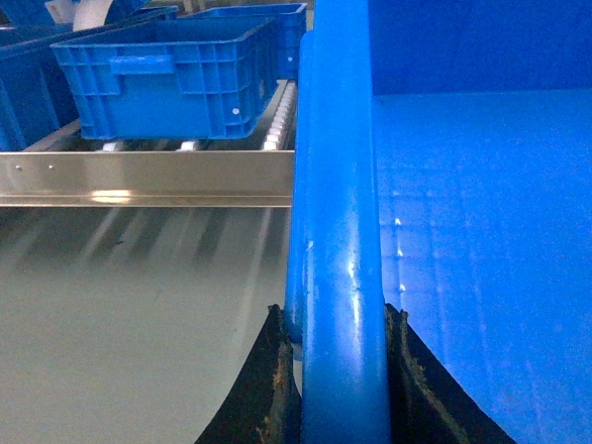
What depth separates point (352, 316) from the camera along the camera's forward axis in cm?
7.8

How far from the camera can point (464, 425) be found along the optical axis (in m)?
0.063

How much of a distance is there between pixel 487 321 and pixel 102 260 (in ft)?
3.253

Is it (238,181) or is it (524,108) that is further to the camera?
(238,181)

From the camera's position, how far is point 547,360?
0.209m

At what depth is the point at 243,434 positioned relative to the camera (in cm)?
6.3

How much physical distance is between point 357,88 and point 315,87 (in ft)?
0.035

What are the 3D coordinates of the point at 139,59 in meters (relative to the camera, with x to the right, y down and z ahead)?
(-0.261, -0.274, 0.686)

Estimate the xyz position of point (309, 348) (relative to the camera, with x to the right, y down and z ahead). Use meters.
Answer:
(0.003, 0.024, 0.076)

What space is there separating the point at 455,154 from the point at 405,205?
0.176ft

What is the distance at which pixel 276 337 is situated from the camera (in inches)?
3.04

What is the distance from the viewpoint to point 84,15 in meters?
1.040

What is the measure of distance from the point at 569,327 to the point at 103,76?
0.767 meters

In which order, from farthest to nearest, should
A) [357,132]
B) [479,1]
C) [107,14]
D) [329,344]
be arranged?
[107,14], [479,1], [357,132], [329,344]

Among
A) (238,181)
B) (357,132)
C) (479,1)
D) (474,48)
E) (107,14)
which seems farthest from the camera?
(107,14)

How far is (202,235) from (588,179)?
3.008ft

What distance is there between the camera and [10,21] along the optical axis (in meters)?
1.190

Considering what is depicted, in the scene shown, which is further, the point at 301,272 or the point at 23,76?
the point at 23,76

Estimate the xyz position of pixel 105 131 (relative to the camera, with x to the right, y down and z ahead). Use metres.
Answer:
(-0.364, -0.173, 0.784)

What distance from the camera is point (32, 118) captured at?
768 millimetres

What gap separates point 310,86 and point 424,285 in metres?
0.163

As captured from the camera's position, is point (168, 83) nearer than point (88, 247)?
Yes

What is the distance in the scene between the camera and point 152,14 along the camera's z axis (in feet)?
3.575
